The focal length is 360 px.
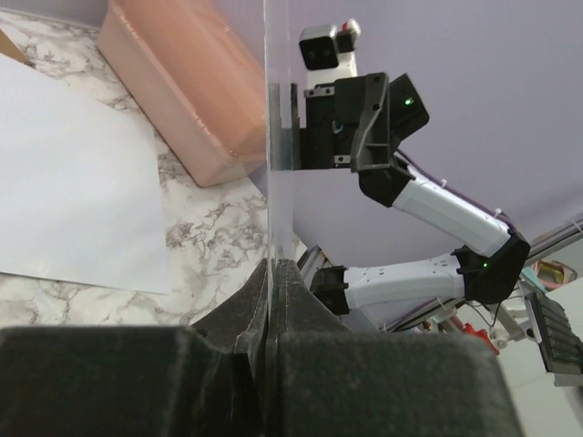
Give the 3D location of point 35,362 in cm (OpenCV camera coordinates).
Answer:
(-2.3, 1.2, 3.1)

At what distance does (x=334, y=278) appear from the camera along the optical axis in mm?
641

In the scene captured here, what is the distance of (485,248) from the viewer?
0.523 meters

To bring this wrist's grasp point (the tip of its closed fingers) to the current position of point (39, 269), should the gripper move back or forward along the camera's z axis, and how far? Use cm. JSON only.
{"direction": "forward", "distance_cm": 26.6}

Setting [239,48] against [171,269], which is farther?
[239,48]

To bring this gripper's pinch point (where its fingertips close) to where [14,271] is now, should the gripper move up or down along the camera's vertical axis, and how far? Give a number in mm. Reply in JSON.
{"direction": "down", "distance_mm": 36}

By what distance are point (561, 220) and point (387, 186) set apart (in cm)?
53.6

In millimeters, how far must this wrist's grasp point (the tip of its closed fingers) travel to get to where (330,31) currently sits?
332

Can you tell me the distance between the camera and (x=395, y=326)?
949 mm

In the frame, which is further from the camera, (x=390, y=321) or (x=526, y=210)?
(x=390, y=321)

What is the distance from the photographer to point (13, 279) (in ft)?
1.280

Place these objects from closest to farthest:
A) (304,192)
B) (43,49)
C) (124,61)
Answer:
1. (43,49)
2. (124,61)
3. (304,192)

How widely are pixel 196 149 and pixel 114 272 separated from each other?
0.307 metres

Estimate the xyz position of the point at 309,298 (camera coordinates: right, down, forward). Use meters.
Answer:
(0.004, 0.021, 0.098)

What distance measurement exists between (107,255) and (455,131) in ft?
2.345

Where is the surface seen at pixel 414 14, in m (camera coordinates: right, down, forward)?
(0.247, -0.426, 0.720)

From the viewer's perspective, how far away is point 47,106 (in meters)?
0.568

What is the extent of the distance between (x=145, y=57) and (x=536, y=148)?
81.5cm

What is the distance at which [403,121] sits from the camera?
1.504 feet

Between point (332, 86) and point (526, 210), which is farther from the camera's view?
point (526, 210)

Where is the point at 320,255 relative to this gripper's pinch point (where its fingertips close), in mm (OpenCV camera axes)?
(78, 69, 820)

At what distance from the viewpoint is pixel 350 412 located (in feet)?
0.094

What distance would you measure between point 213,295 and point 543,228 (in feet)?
2.363

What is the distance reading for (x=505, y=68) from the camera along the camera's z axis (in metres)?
0.702

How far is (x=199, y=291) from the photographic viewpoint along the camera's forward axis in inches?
22.90

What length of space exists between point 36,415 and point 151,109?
79.0 cm

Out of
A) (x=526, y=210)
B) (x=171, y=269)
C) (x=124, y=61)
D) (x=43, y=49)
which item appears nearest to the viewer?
(x=171, y=269)
